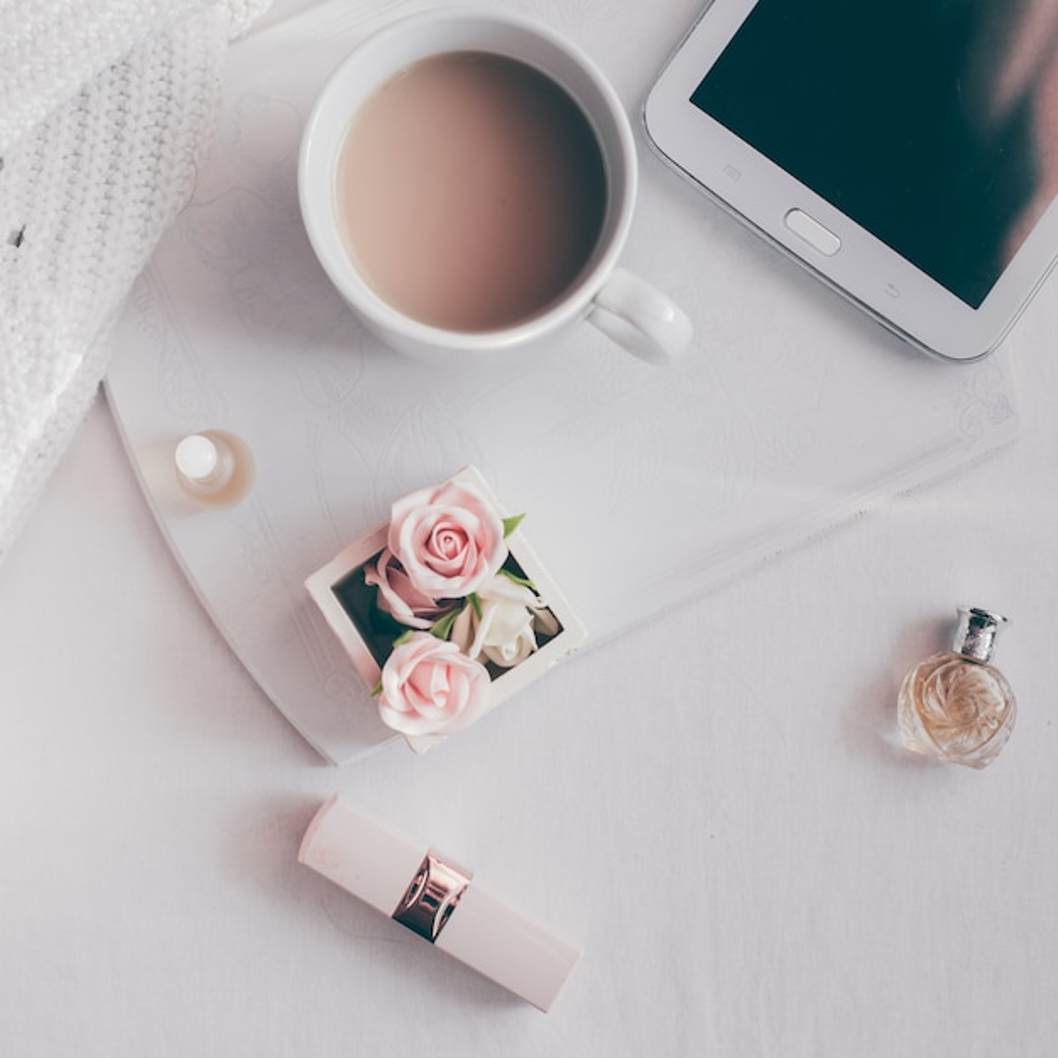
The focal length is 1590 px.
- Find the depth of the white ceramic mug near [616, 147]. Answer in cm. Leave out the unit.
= 42.0
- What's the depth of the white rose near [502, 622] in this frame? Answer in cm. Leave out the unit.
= 43.2
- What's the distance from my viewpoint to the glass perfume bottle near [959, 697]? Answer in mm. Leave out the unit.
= 469
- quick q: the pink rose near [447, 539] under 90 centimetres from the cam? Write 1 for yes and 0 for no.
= 1
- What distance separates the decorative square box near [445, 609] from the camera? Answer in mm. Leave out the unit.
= 433
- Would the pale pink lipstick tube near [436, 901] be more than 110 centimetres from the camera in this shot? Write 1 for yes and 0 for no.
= 0
